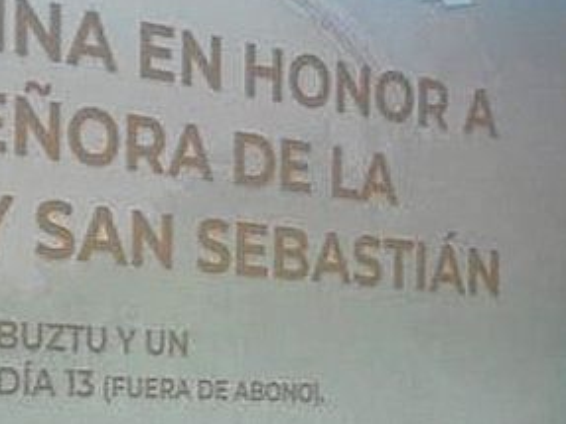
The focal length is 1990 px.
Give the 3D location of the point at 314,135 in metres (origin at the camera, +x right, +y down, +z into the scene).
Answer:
(0.07, -0.18, 4.73)

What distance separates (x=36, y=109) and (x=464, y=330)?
1.43m

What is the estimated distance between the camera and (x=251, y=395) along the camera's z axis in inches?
179

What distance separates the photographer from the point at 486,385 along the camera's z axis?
5119mm

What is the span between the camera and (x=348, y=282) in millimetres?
4779

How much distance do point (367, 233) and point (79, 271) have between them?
2.93 ft

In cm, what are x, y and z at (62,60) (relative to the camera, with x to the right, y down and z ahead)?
(-47, -32, 420)

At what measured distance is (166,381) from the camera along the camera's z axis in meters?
4.38

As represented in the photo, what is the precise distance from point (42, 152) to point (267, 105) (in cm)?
68

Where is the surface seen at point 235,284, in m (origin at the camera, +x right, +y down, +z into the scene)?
(-0.11, 0.17, 4.53)

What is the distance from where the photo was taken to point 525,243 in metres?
5.26

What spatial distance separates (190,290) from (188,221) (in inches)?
6.1

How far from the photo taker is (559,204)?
537cm

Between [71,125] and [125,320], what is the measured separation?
440 mm

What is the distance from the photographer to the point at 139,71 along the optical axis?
4359mm

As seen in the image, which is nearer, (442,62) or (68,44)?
(68,44)

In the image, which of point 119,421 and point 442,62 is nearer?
point 119,421

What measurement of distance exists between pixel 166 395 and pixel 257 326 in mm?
309

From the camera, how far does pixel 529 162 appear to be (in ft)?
17.4

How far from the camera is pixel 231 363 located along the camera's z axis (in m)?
4.52
